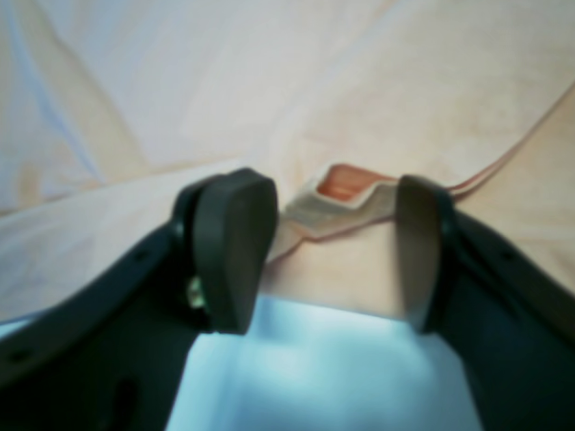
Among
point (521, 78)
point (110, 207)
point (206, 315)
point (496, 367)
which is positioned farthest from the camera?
point (110, 207)

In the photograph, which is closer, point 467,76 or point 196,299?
point 196,299

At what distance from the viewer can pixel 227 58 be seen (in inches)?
7.06

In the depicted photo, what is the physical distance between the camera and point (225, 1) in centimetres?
18.4

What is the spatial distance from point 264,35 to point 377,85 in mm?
60

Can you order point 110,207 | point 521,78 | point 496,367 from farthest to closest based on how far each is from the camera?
point 110,207
point 521,78
point 496,367

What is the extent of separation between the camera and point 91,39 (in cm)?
21.1

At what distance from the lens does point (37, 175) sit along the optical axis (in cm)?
20.9

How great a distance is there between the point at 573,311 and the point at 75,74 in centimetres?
23.9

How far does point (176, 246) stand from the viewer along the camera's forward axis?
86 millimetres

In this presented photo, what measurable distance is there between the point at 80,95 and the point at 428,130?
0.178 meters

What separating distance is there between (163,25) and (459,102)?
5.85 inches

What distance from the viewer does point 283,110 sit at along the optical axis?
165mm

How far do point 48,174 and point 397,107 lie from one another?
0.179m

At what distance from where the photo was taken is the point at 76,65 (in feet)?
0.695

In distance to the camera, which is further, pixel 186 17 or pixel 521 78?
pixel 186 17

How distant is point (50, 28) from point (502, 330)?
264 mm

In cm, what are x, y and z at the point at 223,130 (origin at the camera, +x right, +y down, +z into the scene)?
(-2.9, -3.9, 17.5)

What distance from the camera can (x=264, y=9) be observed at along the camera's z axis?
17.5cm

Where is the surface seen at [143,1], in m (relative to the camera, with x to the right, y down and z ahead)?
(-0.073, -0.110, 0.201)

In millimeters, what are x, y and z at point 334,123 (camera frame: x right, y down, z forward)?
(20, -38, 155)

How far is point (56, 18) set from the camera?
222 millimetres

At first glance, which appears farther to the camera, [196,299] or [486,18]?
[486,18]
